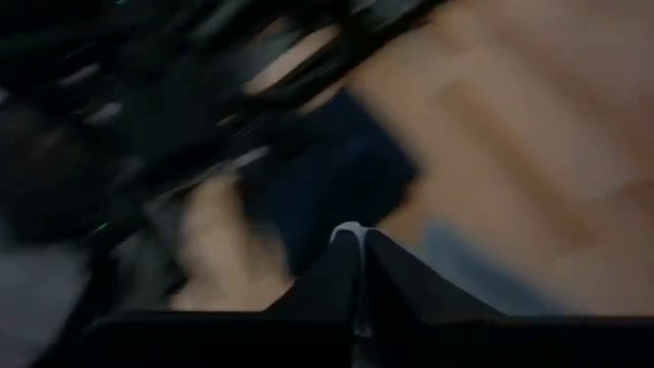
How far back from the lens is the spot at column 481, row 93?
Approximately 31.3 centimetres.
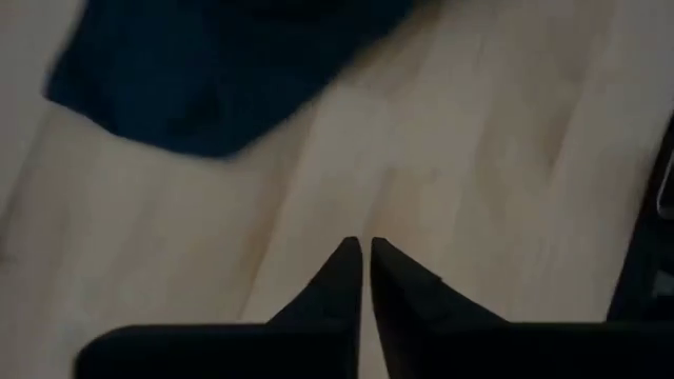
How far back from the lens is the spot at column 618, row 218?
Approximately 19.4 centimetres.
